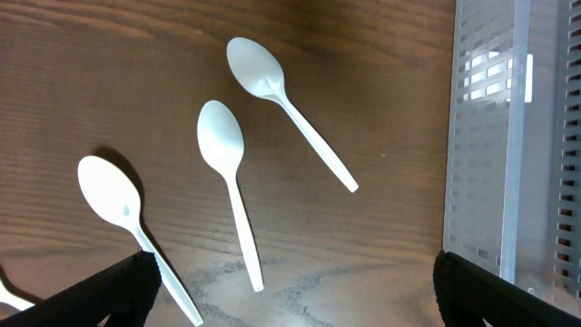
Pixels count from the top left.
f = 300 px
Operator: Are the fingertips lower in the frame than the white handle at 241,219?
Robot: Yes
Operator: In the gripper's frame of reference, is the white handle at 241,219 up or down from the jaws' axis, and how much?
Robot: 8.3 centimetres down
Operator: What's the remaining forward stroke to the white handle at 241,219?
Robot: 13.8 centimetres
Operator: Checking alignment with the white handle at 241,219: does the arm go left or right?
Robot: Left
